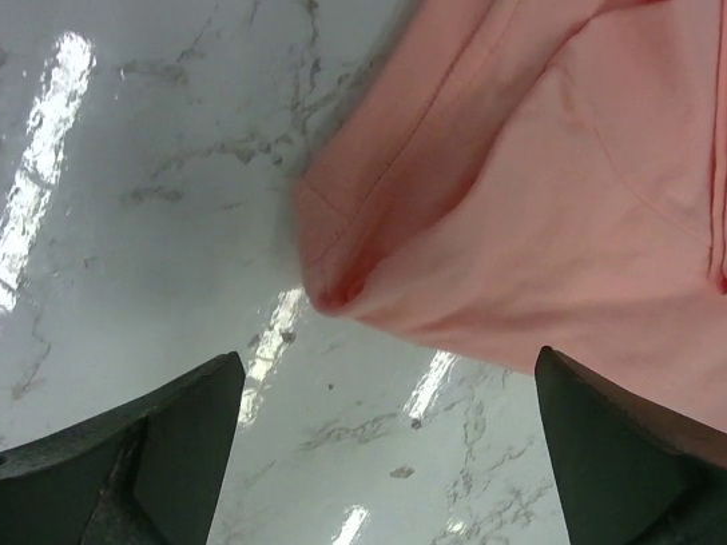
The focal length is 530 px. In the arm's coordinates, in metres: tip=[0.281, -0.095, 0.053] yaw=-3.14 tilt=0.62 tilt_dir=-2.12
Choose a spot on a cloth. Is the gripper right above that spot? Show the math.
Cloth: pixel (569, 168)
Spot straight below the gripper: (351, 322)
Offset right in the image ≈ 0.087 m
Offset up in the image ≈ 0.048 m
Image right, in the arm's axes = (cos(yaw), sin(yaw)) = (cos(-3.14), sin(-3.14)) = (-1.000, -0.002)
Image up, in the arm's axes = (-sin(yaw), cos(yaw)) = (0.002, -1.000)
Move = offset right × image right + offset up × image up = 0.087 × (-1.000, -0.002) + 0.048 × (0.002, -1.000) = (-0.087, -0.048) m
Goal = tip + move = (0.281, -0.095) + (-0.087, -0.048) = (0.194, -0.143) m
Distance to move = √((-0.087)² + (-0.048)²) = 0.099 m
Lined up (within 0.02 m)? 0.099 ≥ 0.02, so no
